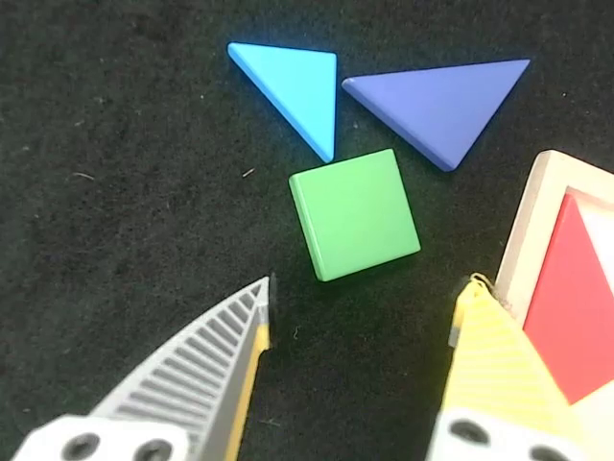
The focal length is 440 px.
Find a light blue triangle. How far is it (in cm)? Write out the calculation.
Location: (296, 85)
Opposite edges: (274, 107), (334, 54)
Apparent size = √((334 − 274)² + (107 − 54)²) = 80 px
True size ≈ 2.5 cm
Distance from the camera = focal length × true size / apparent size = 440 × 2.5 / 80 = 13.8 cm
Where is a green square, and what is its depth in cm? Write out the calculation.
Location: (355, 213)
Opposite edges: (339, 161), (369, 267)
Apparent size = √((369 − 339)² + (267 − 161)²) = 110 px
True size ≈ 3.5 cm
Distance from the camera = focal length × true size / apparent size = 440 × 3.5 / 110 = 14.0 cm
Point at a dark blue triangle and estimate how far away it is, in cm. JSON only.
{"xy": [436, 101], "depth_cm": 14.4}
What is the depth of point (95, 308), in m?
0.135
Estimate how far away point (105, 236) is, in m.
0.135
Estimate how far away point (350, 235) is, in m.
0.139
